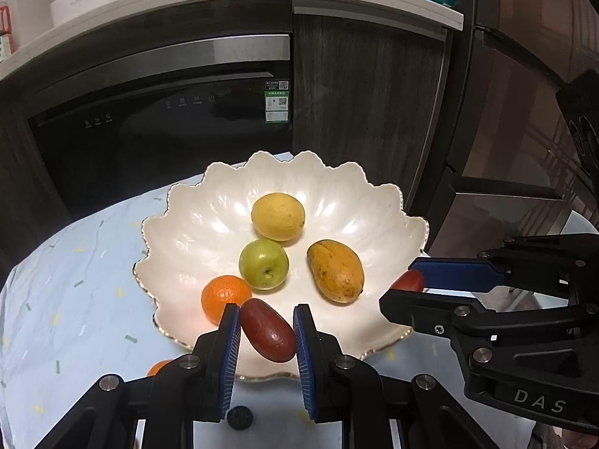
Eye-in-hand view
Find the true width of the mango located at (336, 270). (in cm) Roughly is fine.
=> Around 5cm, I'd say.
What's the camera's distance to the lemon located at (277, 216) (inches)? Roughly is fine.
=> 11in or so.
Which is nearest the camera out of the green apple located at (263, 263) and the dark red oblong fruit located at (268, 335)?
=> The dark red oblong fruit is the nearer one.
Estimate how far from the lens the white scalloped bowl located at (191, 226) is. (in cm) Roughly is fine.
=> About 30cm from the camera.
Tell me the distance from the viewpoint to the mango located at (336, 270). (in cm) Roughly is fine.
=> The depth is 24cm.
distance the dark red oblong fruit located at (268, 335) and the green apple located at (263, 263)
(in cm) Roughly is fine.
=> Best guess: 14cm.
